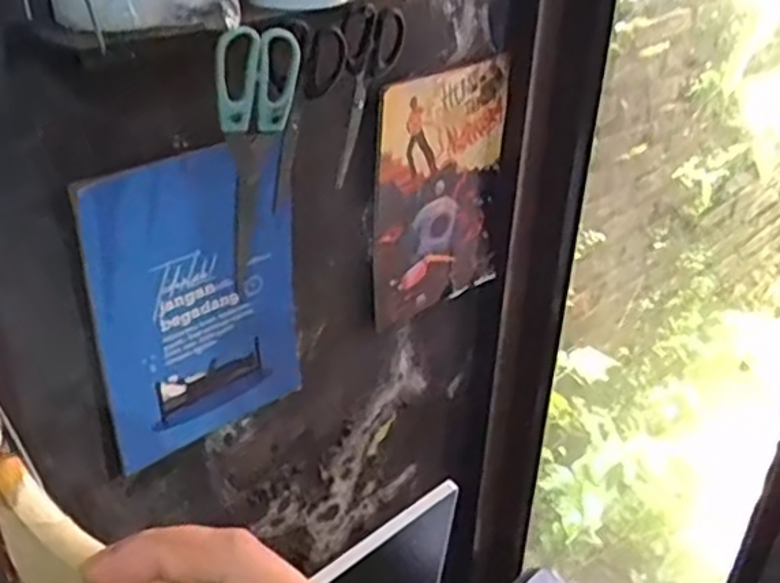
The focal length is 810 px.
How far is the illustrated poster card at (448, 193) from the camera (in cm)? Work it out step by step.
Opposite edges: (506, 55), (379, 330)
Actual size parallel to the image plane ≈ 36.1 cm
Apparent size = √((506 − 379)² + (330 − 55)²) = 303 px
Depth = focal length × actual size ÷ apparent size = 810 × 36.1 ÷ 303 = 96.5 cm
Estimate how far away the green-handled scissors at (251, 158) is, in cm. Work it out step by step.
Opposite edges: (241, 26), (241, 290)
Actual size parallel to the image plane ≈ 19.7 cm
Apparent size = 290 − 26 = 264 px
Depth = focal length × actual size ÷ apparent size = 810 × 19.7 ÷ 264 = 60.4 cm
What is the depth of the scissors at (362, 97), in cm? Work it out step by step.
Opposite edges: (397, 8), (335, 187)
Actual size parallel to the image plane ≈ 15.8 cm
Apparent size = √((397 − 335)² + (187 − 8)²) = 189 px
Depth = focal length × actual size ÷ apparent size = 810 × 15.8 ÷ 189 = 67.7 cm
